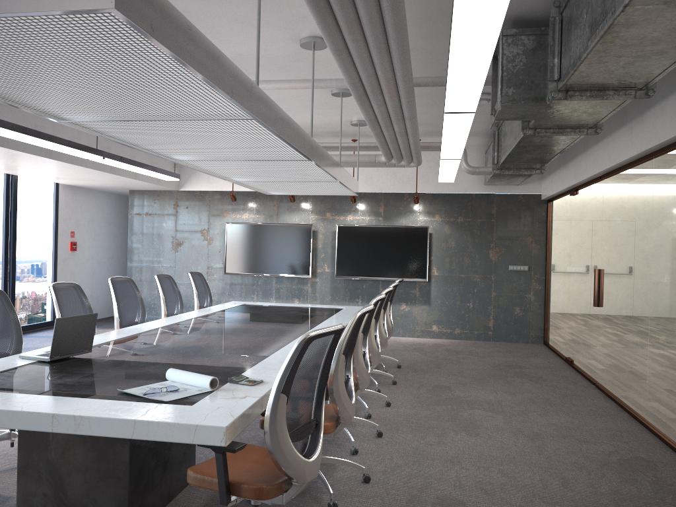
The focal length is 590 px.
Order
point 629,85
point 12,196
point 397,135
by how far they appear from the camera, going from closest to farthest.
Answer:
point 629,85
point 397,135
point 12,196

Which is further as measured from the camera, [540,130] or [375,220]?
[375,220]

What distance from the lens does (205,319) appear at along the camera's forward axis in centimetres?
607

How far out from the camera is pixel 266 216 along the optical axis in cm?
1067

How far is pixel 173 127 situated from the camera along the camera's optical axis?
3.98 meters

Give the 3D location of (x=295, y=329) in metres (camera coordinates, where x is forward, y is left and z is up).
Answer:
(5.50, 0.40, -0.72)

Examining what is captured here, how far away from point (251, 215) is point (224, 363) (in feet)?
23.2

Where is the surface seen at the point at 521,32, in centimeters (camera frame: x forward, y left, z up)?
(454, -142, 172)

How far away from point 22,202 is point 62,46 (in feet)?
26.8

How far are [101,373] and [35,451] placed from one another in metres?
0.55

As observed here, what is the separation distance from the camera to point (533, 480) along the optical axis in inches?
154

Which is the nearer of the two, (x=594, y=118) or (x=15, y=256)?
(x=594, y=118)

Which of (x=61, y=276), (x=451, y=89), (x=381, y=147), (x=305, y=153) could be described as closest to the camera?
(x=451, y=89)

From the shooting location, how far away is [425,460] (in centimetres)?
424

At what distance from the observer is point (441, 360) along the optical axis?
8.20 m

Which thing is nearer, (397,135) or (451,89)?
(451,89)

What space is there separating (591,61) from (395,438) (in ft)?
10.1

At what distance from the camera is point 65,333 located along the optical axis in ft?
12.4

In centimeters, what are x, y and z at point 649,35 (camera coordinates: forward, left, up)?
(308, -164, 115)

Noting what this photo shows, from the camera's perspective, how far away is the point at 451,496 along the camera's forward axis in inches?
142

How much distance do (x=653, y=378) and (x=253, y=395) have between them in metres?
3.83

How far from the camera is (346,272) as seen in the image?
1031 cm

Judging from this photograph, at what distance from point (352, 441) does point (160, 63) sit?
9.76 ft
